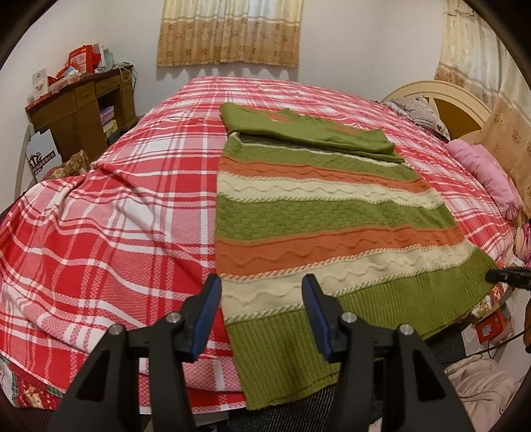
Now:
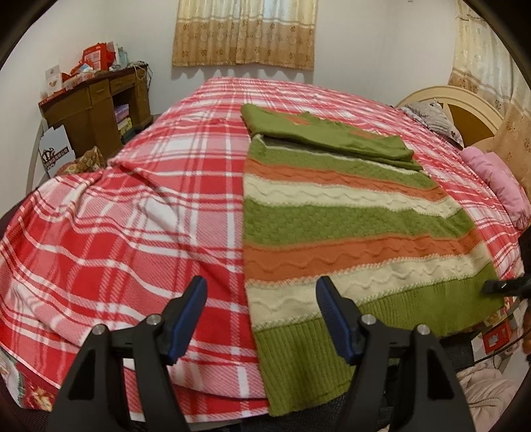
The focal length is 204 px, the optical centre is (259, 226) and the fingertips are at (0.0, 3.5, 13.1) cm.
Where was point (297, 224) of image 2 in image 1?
[270, 219]
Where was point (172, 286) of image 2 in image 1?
[148, 283]
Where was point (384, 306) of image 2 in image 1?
[362, 298]
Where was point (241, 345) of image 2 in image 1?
[216, 339]
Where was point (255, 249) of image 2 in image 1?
[226, 244]
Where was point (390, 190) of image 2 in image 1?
[369, 183]
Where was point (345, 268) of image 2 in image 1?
[320, 260]
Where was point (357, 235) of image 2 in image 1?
[332, 228]
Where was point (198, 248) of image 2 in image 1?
[172, 245]
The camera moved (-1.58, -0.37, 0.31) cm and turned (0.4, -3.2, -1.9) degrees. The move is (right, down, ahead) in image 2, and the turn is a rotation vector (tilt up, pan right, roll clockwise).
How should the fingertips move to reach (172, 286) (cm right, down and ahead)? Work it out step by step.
Match in image 1: (148, 283)
Lens distortion: too large to triangulate
Depth by eye: about 16.5 cm
Right of the camera: about -7.8 cm
Down from the camera: about 5.4 cm
From the fingertips = (right, down, depth) - fingertips = (-7.8, 5.4, 16.5) - (0.0, 3.5, 13.1) = (-7.8, 1.9, 3.4) cm
Between the fingers? no
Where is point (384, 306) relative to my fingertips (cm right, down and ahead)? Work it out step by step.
Match in image 1: (362, 298)
Lens distortion: too large to triangulate
Depth by eye: about 16.0 cm
Right of the camera: about 12.2 cm
Down from the camera: about 7.8 cm
From the fingertips = (right, down, depth) - fingertips = (12.2, 7.8, 16.0) - (0.0, 3.5, 13.1) = (12.2, 4.3, 2.9) cm
Between the fingers? no
